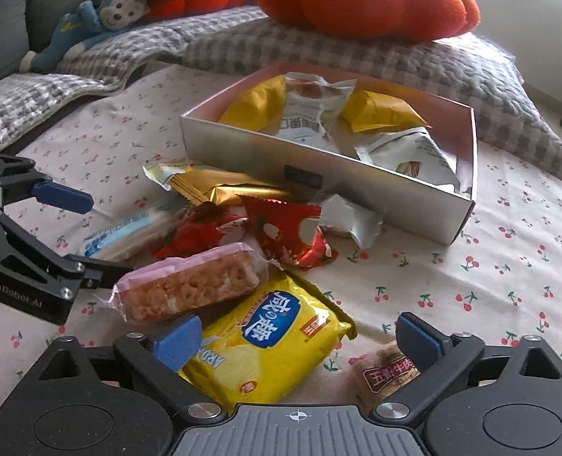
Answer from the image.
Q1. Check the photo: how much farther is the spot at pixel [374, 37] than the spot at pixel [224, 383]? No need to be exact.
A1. 27 centimeters

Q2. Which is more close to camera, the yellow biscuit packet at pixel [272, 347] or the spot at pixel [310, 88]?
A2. The yellow biscuit packet at pixel [272, 347]

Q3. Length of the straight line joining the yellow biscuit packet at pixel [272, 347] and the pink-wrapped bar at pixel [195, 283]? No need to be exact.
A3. 5 centimeters

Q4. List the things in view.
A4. Wrapped snacks, an open box, yellow and silver packets, a patterned cloth, checked fabric, soft toys and black gripper parts.

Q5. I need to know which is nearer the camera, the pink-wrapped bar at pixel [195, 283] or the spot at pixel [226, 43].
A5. The pink-wrapped bar at pixel [195, 283]

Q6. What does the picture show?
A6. A black gripper is over a pile of wrapped snacks on a patterned cloth, with an open box of more packets behind them.

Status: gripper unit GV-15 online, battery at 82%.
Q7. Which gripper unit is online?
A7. GV-15

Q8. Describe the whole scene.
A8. Several colourful wrapped snacks lie in a pile on a light cloth with a small red and green print. Behind them is an open pale box holding yellow and silver packets, and farther back are grey checked fabric and soft toys. Black gripper parts show at the left and bottom edges.

